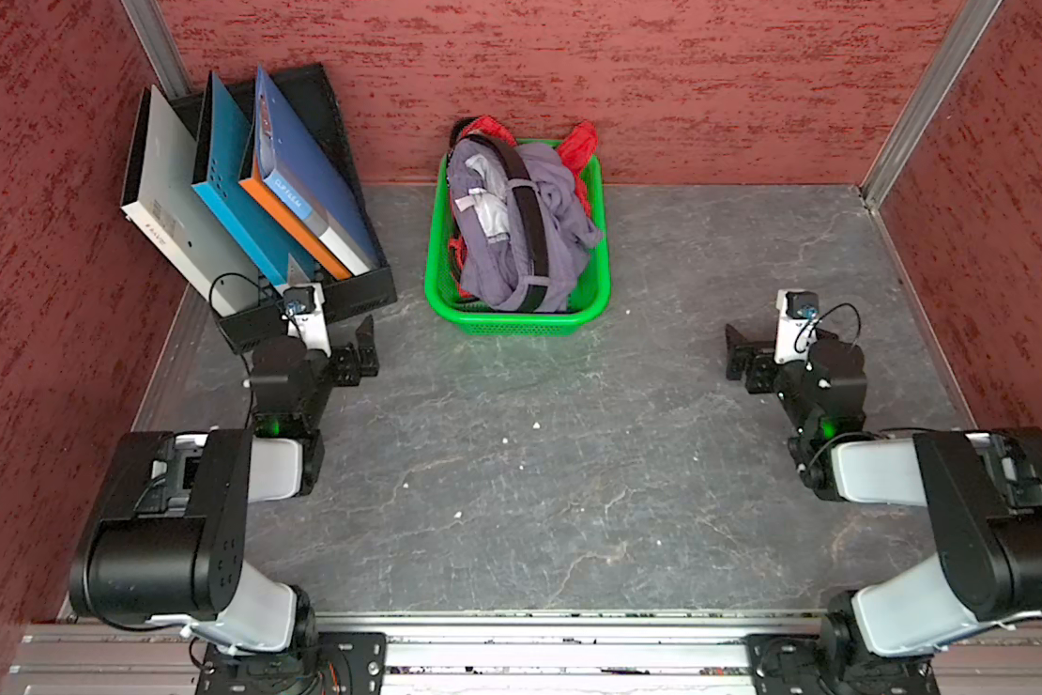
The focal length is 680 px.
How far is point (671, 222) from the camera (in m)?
1.19
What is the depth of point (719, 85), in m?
1.10
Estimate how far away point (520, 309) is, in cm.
95.5
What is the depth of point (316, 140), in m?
1.11
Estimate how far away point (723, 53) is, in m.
1.05
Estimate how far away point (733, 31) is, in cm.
102.3
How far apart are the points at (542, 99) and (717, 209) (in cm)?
37.2
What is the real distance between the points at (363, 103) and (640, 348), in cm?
59.7
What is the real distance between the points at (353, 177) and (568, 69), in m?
0.39
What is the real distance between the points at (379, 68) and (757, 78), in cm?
60.2
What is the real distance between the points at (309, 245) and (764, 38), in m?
0.74
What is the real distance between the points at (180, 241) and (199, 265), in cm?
3.7
